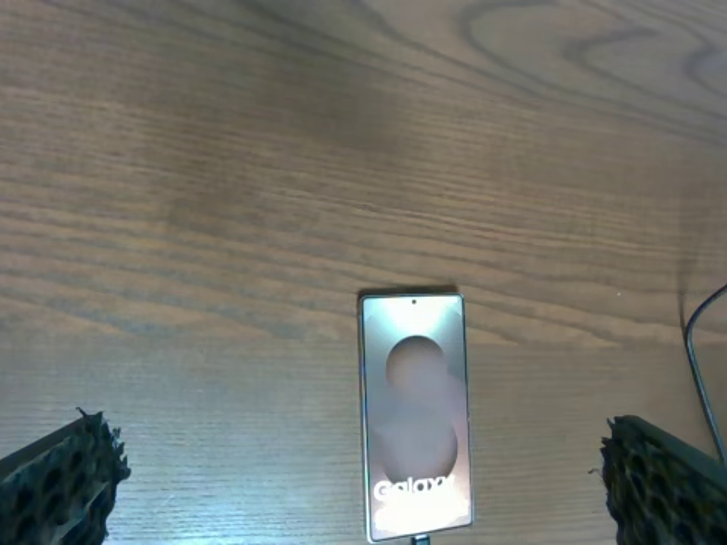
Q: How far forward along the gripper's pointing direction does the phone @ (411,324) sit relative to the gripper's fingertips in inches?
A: Approximately 8.5in.
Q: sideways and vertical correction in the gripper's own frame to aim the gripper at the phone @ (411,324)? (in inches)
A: Move the gripper 1.6in right and 4.2in down.
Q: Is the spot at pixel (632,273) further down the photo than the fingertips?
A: No.
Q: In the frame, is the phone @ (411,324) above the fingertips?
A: Yes.
